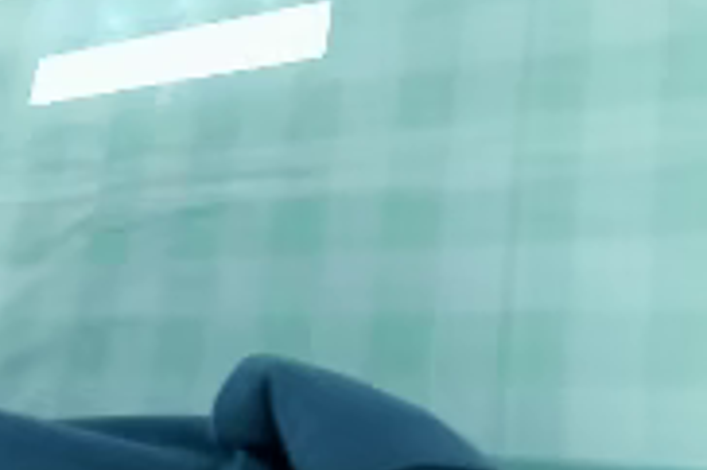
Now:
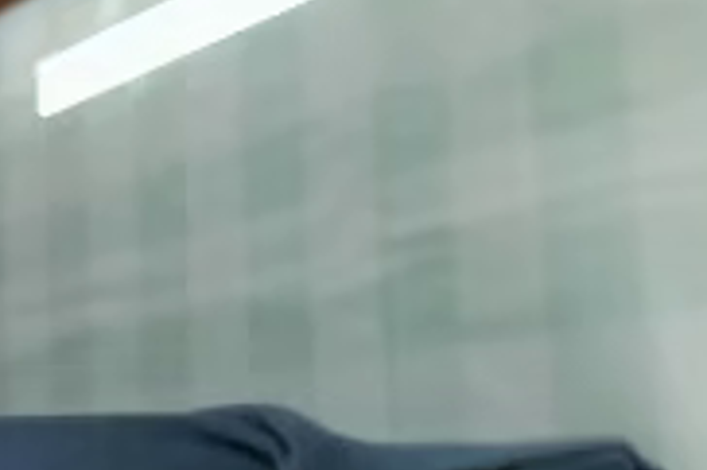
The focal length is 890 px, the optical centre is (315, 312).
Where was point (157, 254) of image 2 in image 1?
[288, 142]
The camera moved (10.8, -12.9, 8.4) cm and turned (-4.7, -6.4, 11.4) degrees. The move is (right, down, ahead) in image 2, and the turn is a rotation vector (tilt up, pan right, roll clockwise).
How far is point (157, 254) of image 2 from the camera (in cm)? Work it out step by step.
In image 1: (288, 142)
Lens distortion: small
Corrected for the turn = (288, 142) rotated by (4.7, 6.4, -11.4) degrees = (346, 64)
Parallax in y = 64 - 254 = -190 px
Pixels from centre = 64 - 312 = -248 px
Depth = (focal length * move down - pixels from centre * move ahead) / parallax = (890 * (-12.9) - (-248) * 8.4) / (-190) = (-11481 - (-2083.2)) / (-190) = -9397.8 / (-190) = 49.5 cm
